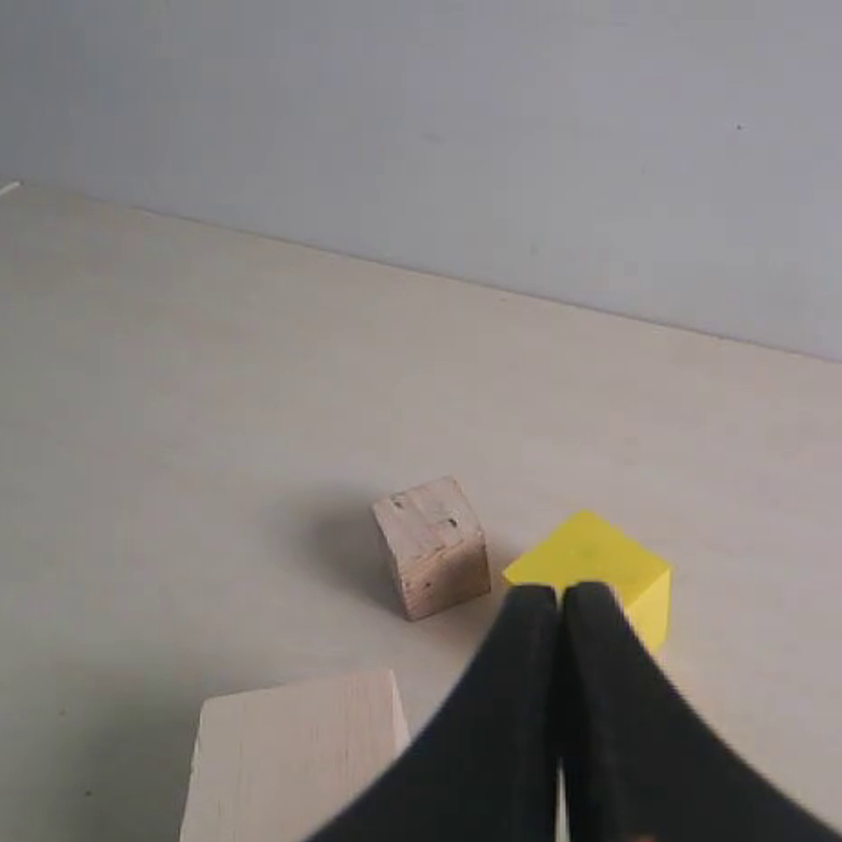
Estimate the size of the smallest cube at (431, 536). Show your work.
Actual size ≈ 6.8 cm
Endpoints: (415, 488), (455, 603)
Apparent size = √((455 − 415)² + (603 − 488)²) = 122 px
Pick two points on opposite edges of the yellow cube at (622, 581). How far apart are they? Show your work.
Actual size ≈ 7.0 cm
Endpoints: (541, 543), (667, 603)
Apparent size = √((667 − 541)² + (603 − 543)²) = 140 px
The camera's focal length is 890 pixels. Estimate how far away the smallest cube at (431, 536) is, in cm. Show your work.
Distance = focal length × actual size ÷ apparent size = 890 × 6.8 ÷ 122 = 49.6 cm
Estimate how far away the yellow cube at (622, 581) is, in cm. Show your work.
Distance = focal length × actual size ÷ apparent size = 890 × 7.0 ÷ 140 = 44.5 cm
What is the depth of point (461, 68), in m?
0.645
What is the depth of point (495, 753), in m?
0.077
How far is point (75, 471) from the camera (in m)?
0.606
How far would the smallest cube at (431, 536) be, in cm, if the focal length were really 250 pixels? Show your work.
Distance = focal length × actual size ÷ apparent size = 250 × 6.8 ÷ 122 = 13.9 cm
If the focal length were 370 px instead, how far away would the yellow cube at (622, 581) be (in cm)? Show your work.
Distance = focal length × actual size ÷ apparent size = 370 × 7.0 ÷ 140 = 18.5 cm
